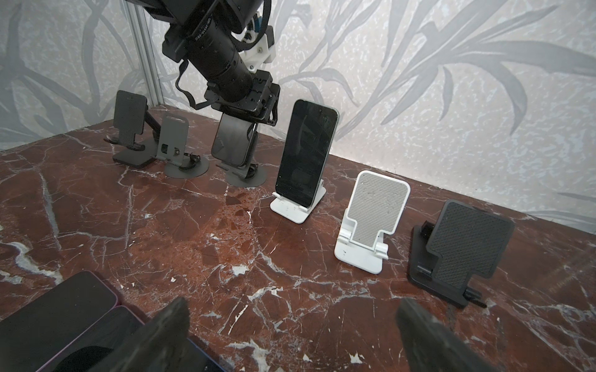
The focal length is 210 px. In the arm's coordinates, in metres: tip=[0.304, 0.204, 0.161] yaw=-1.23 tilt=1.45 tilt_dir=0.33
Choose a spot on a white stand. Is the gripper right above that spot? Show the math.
White stand: at (296, 205)
Where the gripper would land: below the picture
Gap right in the picture ≈ 0.015 m
Gap up in the picture ≈ 0.229 m
Picture right, in the arm's axes = (cos(yaw), sin(yaw)) = (cos(-1.23), sin(-1.23)) = (0.334, -0.942)
Picture up, in the arm's axes = (-sin(yaw), cos(yaw)) = (0.942, 0.334)
Move = gap right × picture right + gap up × picture up = 0.015 × (0.334, -0.942) + 0.229 × (0.942, 0.334) = (0.221, 0.062) m
Goal = tip + move = (0.304, 0.204) + (0.221, 0.062) = (0.525, 0.266) m
Distance to move = √(0.221² + 0.062²) = 0.230 m
Lined up (within 0.02 m)? 0.230 ≥ 0.02, so no
